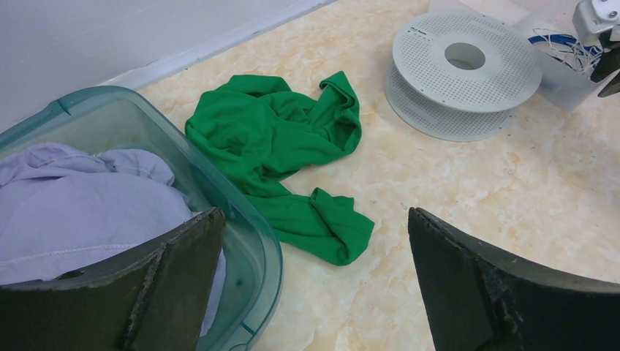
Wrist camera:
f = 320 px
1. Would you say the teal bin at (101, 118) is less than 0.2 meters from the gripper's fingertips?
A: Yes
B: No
B
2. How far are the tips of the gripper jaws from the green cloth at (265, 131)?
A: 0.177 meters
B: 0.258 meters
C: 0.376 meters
B
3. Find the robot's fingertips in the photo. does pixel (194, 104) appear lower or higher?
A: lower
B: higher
B
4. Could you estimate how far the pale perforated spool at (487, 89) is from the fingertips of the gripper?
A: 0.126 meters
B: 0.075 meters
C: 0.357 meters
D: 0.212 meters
C
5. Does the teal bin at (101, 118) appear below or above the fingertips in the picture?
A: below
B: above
B
